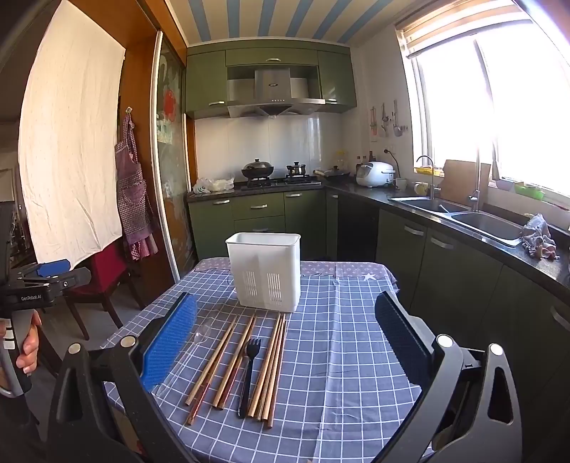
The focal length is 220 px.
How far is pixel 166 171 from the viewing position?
140.9 centimetres

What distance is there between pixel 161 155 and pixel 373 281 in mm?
1504

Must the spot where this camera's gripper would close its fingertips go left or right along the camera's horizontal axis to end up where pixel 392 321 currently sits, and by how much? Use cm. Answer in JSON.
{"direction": "right", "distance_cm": 4.9}

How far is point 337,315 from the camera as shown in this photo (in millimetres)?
419

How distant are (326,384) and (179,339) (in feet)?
0.900

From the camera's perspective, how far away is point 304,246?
215.4 centimetres

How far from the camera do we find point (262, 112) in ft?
6.547

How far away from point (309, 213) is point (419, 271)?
1298mm

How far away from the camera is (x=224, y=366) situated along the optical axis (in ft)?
1.014

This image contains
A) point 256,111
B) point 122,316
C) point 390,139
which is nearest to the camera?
point 122,316

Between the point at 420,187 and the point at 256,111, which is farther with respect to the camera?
the point at 256,111

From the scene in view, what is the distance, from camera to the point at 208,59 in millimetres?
1551

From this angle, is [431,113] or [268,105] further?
[268,105]

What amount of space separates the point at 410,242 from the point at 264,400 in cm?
93.4

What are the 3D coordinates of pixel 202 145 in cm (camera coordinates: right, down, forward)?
(-88.5, -99.2, 216.6)

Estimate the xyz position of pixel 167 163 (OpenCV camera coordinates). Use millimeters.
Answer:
(-871, -539, 1424)

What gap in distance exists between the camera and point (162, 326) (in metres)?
0.077

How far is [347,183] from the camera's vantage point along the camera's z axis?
6.511 ft

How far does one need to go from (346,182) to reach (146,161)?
1.736m

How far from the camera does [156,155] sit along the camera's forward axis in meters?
1.160

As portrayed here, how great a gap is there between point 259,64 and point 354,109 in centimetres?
111.8

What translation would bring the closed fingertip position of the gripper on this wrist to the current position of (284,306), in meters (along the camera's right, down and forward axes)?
(0.001, 0.112, 0.314)

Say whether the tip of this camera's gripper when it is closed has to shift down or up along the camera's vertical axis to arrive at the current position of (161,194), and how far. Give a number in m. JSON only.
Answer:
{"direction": "up", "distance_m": 0.300}

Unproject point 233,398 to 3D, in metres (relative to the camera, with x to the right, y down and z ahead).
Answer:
(-0.073, 0.237, 0.248)

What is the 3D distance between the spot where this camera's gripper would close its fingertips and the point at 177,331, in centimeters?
6.6

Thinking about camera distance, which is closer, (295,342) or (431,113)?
(295,342)

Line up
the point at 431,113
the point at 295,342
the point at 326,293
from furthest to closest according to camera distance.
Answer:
the point at 431,113
the point at 326,293
the point at 295,342
